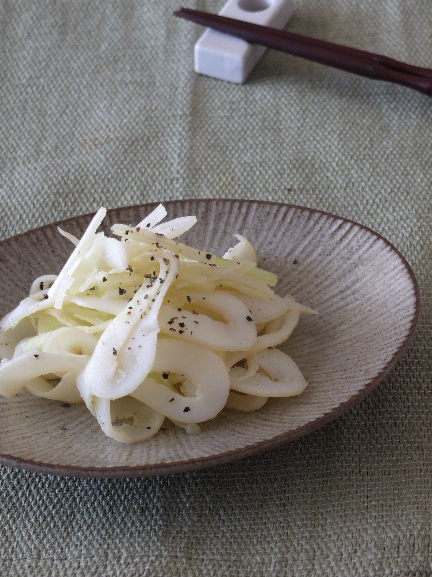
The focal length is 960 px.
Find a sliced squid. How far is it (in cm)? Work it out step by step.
Location: (129, 340)
Edge pixels: (99, 396), (173, 255)
Size in the image = sqrt((173 - 99)**2 + (396 - 255)**2) = 159 px
Actual size ~ 5.1 cm
Depth = focal length * actual size / size in the image = 960 * 5.1 / 159 = 30.8 cm
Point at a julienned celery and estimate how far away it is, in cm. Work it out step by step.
Location: (251, 271)
Edge pixels: (216, 258), (277, 280)
Size in the image = sqrt((277 - 216)**2 + (280 - 258)**2) = 65 px
Actual size ~ 2.4 cm
Depth = focal length * actual size / size in the image = 960 * 2.4 / 65 = 35.4 cm
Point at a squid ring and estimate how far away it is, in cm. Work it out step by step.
Location: (198, 377)
Edge pixels: (147, 378), (228, 392)
Size in the image = sqrt((228 - 147)**2 + (392 - 378)**2) = 82 px
Actual size ~ 2.7 cm
Depth = focal length * actual size / size in the image = 960 * 2.7 / 82 = 31.6 cm
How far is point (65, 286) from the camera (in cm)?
33.1
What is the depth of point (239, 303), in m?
0.336
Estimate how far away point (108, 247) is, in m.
0.333
